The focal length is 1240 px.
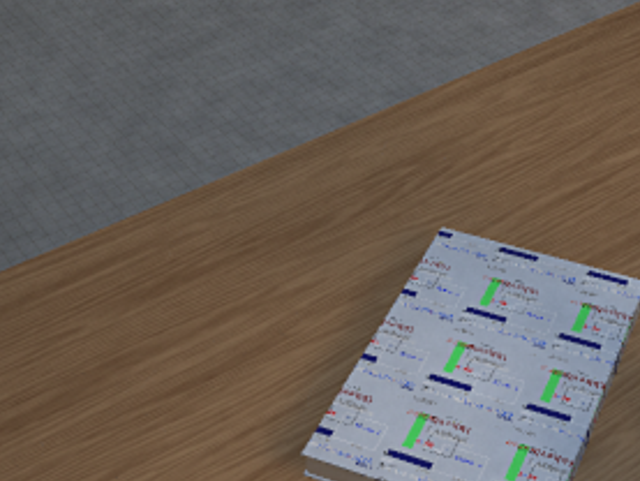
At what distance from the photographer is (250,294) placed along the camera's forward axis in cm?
94.0

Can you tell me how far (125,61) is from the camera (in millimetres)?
2511

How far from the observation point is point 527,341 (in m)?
0.855

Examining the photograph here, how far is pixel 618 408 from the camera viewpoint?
832 millimetres

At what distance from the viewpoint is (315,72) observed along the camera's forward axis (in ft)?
8.018

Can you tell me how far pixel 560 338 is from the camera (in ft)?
2.804

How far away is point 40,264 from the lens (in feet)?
3.218

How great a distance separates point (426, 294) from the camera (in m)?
0.897

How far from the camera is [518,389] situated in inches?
32.39
